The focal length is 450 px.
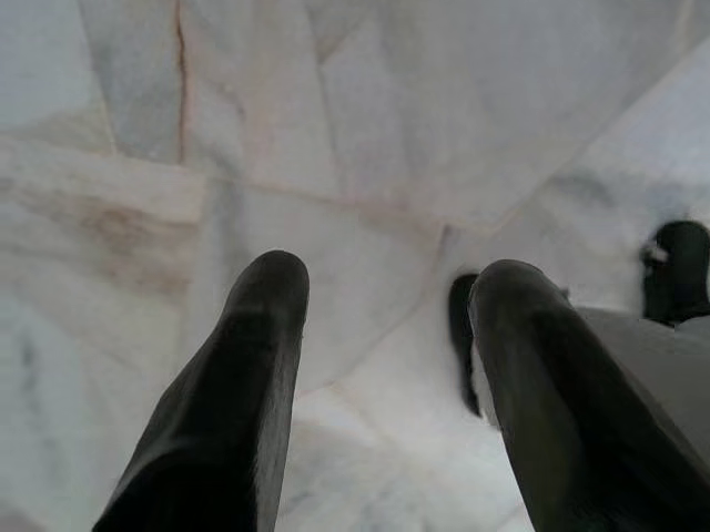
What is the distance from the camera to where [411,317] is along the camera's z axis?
2.095ft

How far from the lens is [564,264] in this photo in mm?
608

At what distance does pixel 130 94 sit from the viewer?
0.66 m

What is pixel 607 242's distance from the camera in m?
0.60

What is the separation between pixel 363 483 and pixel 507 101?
0.58 meters

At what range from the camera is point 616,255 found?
1.965 feet

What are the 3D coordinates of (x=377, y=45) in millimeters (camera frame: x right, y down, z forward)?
(29, -302, 610)

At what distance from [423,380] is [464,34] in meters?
0.48

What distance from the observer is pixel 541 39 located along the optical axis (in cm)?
58.4

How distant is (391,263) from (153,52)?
46.0cm

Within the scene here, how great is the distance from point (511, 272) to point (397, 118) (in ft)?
1.84

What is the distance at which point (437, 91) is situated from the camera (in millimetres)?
606

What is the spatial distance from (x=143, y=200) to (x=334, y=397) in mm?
409

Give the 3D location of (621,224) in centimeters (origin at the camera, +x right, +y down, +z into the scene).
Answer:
(35.4, -5.7, 59.5)

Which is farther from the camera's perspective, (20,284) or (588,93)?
(20,284)

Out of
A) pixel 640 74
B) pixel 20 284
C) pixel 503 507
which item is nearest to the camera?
pixel 640 74

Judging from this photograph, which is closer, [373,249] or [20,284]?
[373,249]

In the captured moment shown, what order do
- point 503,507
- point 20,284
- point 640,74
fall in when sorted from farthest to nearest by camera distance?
point 20,284 → point 503,507 → point 640,74

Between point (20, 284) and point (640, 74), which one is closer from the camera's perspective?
point (640, 74)

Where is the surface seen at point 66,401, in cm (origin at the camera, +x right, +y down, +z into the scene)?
(-49.8, 23.1, 76.6)

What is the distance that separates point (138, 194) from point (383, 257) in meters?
0.38

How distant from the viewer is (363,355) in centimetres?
65.0

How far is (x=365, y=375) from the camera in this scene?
652 mm
